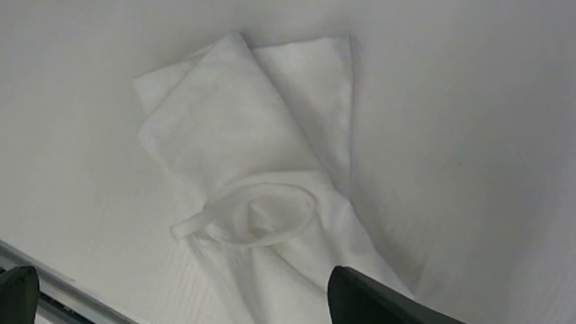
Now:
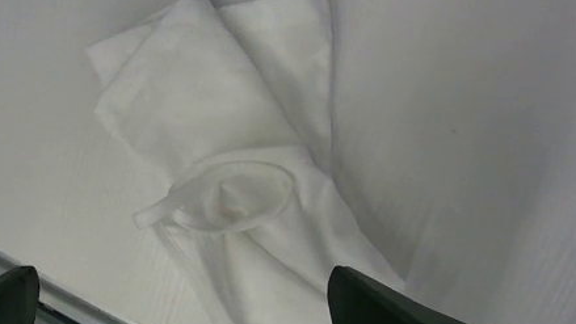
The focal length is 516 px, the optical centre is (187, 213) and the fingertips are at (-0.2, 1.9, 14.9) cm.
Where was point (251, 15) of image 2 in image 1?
[282, 57]
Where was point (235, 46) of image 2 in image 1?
[267, 83]
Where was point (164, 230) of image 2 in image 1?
[197, 242]
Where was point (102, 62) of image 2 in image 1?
[147, 92]
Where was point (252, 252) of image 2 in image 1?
[276, 264]
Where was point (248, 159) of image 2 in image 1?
[275, 181]
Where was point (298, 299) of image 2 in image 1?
[316, 308]
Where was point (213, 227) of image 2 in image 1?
[241, 241]
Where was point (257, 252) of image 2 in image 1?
[281, 264]
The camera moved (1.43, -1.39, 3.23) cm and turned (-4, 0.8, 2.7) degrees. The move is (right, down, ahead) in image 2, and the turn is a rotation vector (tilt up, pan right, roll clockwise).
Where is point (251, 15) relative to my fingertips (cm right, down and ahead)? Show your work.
Same point in image 1: (282, 57)
Lens distortion: small
Without the rotation = (282, 57) rotated by (4, -0.8, -2.7) degrees = (268, 13)
Parallax in x = 268 − 251 = 17 px
Pixels from centre = 268 − 187 = 81 px
Depth = (focal length × move right − pixels from centre × move ahead) / parallax = (516 × 1.43 − 81 × 3.23) / 17 = (737.88 − 261.63) / 17 = 476.25 / 17 = 28.0 cm
Right of the camera = (x − centre x) × depth / focal length = (251 − 187) × 28.0 / 516 = 3.5 cm
Down from the camera = (y − centre y) × depth / focal length = (15 − 213) × 28.0 / 516 = -10.7 cm
Offset = (right, down, depth) − fingertips = (3.5, -10.7, 28.0) − (-0.2, 1.9, 14.9) = (3.7, -12.6, 13.1) cm
Between the fingers? no
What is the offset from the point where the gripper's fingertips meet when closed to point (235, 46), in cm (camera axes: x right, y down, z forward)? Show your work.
Same point in image 1: (267, 83)
Lens distortion: small
Without the rotation = (267, 83) rotated by (4, -0.8, -2.7) degrees = (254, 41)
Parallax in x = 254 − 235 = 19 px
Pixels from centre = 254 − 187 = 67 px
Depth = (focal length × move right − pixels from centre × move ahead) / parallax = (516 × 1.43 − 67 × 3.23) / 19 = (737.88 − 216.41) / 19 = 521.47 / 19 = 27.4 cm
Right of the camera = (x − centre x) × depth / focal length = (235 − 187) × 27.4 / 516 = 2.5 cm
Down from the camera = (y − centre y) × depth / focal length = (46 − 213) × 27.4 / 516 = -8.9 cm
Offset = (right, down, depth) − fingertips = (2.5, -8.9, 27.4) − (-0.2, 1.9, 14.9) = (2.7, -10.8, 12.5) cm
Between the fingers? no
